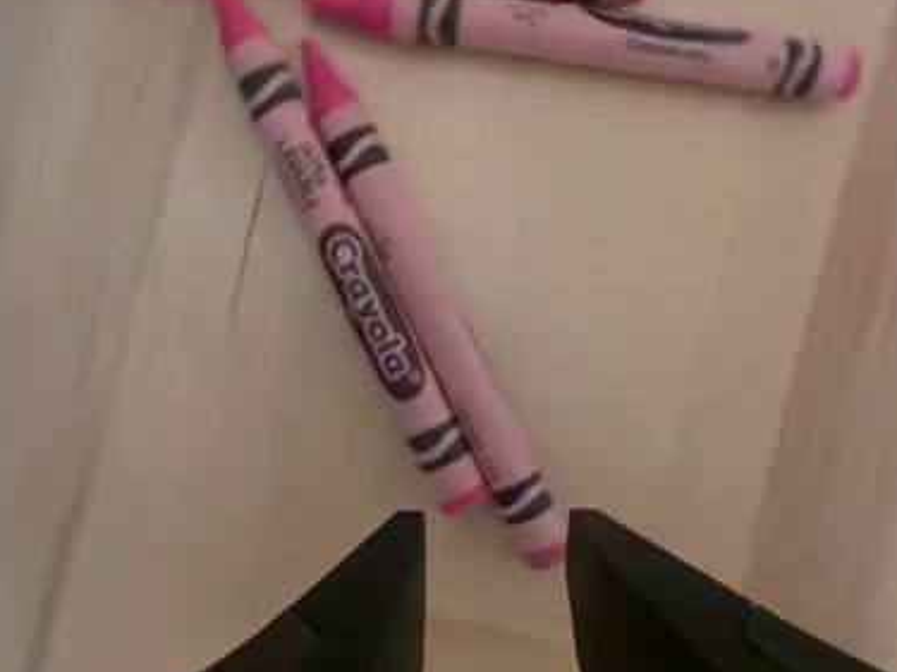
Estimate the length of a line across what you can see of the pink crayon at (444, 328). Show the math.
Physical span ≈ 9.2 cm
Endpoints: (308, 42), (556, 563)
Apparent span = √((556 - 308)² + (563 - 42)²) = 577 px
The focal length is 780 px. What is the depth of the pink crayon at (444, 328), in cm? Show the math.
Depth = focal length × physical span / apparent span = 780 × 9.2 / 577 = 12.4 cm
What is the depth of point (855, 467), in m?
0.139
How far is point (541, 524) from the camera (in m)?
0.128
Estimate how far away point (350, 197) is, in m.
0.125
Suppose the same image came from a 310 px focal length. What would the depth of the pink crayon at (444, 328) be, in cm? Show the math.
Depth = focal length × physical span / apparent span = 310 × 9.2 / 577 = 4.9 cm
